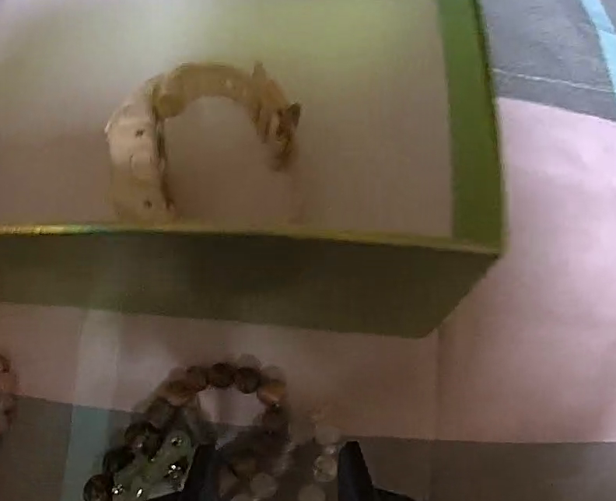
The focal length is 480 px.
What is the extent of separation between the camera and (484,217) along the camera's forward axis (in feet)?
0.296

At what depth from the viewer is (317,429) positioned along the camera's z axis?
13.8cm

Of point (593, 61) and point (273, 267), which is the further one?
point (593, 61)

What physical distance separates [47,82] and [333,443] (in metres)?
0.205

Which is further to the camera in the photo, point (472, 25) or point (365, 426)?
point (365, 426)

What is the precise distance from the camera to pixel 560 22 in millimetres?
199

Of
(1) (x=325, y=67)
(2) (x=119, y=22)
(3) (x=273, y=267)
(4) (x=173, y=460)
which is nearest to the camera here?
(3) (x=273, y=267)

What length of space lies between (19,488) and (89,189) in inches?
4.57

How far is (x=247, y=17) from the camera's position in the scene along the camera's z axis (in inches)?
7.95

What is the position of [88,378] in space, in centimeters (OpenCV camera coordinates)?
(-7.5, 4.1, 14.7)

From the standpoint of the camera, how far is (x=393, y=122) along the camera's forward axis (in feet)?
0.576

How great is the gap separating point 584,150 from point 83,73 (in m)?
0.220

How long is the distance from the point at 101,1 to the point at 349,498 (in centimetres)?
25.7

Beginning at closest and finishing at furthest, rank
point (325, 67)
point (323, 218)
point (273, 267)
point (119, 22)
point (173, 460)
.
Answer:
point (273, 267) → point (173, 460) → point (323, 218) → point (325, 67) → point (119, 22)

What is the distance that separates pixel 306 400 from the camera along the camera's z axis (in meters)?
0.141

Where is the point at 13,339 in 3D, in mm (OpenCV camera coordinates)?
(-110, 29, 153)

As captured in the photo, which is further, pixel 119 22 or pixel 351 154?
pixel 119 22

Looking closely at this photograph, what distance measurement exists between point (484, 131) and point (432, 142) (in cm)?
8.1

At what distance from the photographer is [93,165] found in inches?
6.99

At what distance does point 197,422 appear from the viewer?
0.139 metres

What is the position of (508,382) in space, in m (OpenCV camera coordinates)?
(0.065, 0.040, 0.140)

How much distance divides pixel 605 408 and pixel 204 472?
5.17 inches

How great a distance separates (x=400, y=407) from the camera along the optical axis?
5.47 inches
